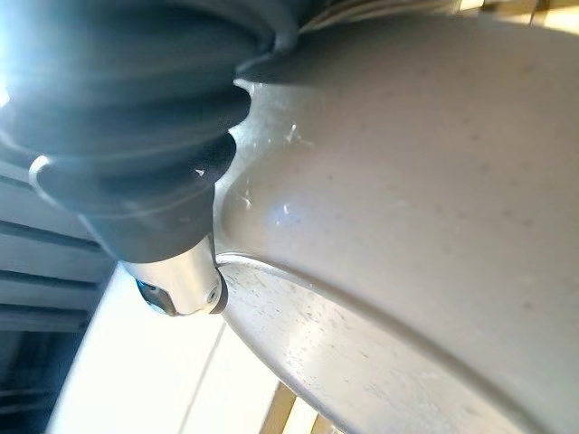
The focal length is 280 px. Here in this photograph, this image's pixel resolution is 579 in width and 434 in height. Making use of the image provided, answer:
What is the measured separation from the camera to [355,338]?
0.120 m

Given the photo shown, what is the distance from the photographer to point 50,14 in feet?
0.165

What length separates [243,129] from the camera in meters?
0.103

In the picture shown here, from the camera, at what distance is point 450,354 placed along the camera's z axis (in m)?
0.072

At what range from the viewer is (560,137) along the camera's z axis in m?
0.053

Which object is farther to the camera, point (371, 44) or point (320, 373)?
point (320, 373)

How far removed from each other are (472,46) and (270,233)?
0.238 feet

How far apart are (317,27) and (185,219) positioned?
7.3cm

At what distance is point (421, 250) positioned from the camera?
0.070 meters

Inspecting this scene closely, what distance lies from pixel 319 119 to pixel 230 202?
0.165 ft

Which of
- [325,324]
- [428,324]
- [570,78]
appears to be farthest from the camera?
[325,324]

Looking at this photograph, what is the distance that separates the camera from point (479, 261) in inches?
2.49

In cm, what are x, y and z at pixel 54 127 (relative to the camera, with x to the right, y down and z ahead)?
(-5.5, -2.6, 7.1)

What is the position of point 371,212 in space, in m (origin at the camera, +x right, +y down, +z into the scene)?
(0.025, -0.005, 0.075)

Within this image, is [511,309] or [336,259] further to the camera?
[336,259]

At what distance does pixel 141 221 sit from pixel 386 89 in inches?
3.39

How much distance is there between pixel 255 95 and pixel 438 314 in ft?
0.279

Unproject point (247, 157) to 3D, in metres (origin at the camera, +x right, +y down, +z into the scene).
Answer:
(-0.010, -0.027, 0.104)

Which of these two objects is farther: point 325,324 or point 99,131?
point 325,324

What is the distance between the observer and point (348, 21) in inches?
2.86

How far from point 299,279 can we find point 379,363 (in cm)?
5.7

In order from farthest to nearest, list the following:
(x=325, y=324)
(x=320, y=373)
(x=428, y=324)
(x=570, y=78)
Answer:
(x=320, y=373)
(x=325, y=324)
(x=428, y=324)
(x=570, y=78)

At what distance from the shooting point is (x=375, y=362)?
123mm
